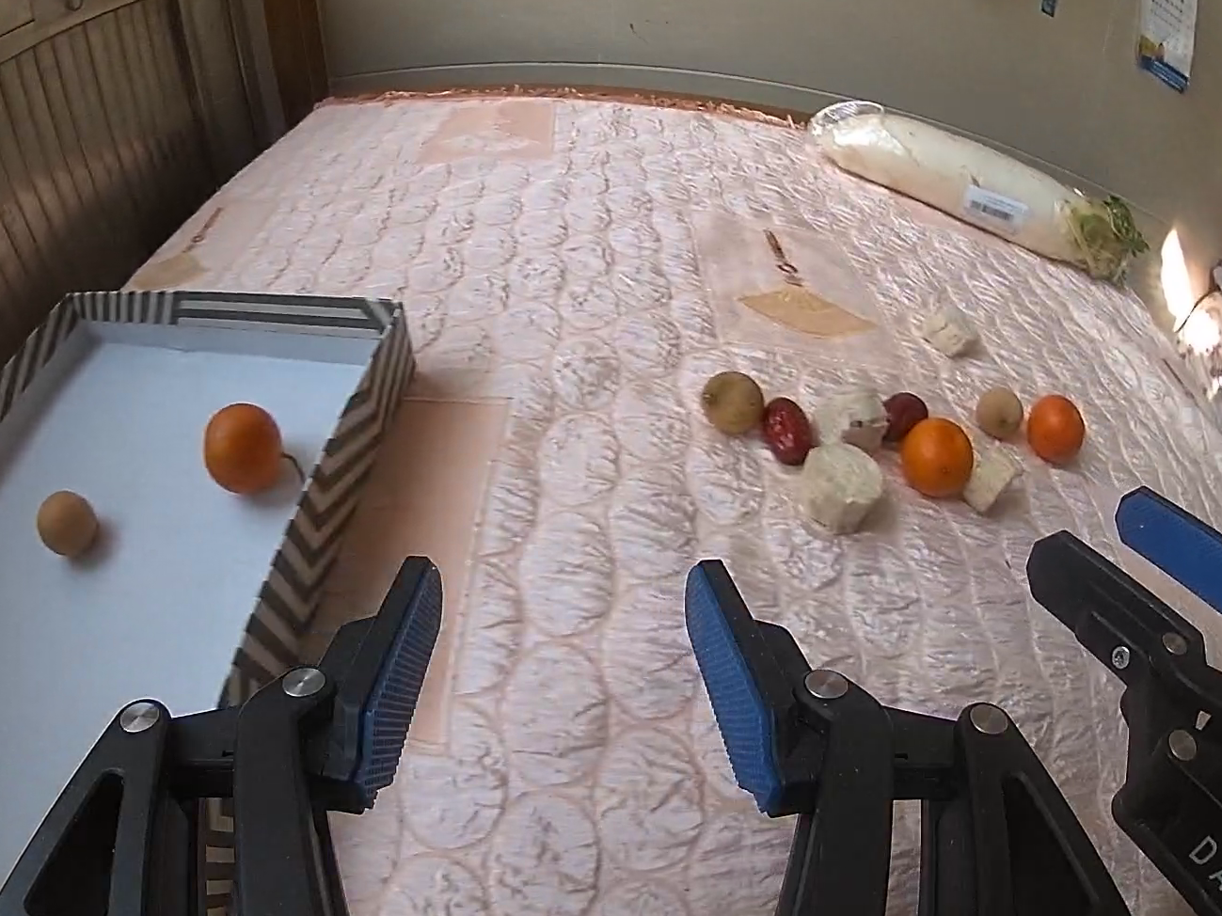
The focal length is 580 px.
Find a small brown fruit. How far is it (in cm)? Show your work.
Location: (733, 401)
Edges: (720, 372), (744, 432)
Span in pixels = sqrt((744 - 720)**2 + (432 - 372)**2) = 65 px
Real span ~ 2.5 cm
Depth = focal length * real span / span in pixels = 580 * 2.5 / 65 = 22.3 cm
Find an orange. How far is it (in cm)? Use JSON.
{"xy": [936, 451], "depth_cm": 19.2}
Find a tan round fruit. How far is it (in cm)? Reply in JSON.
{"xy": [63, 519], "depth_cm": 16.0}
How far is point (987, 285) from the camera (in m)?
0.31
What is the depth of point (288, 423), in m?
0.22
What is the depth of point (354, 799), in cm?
6.2
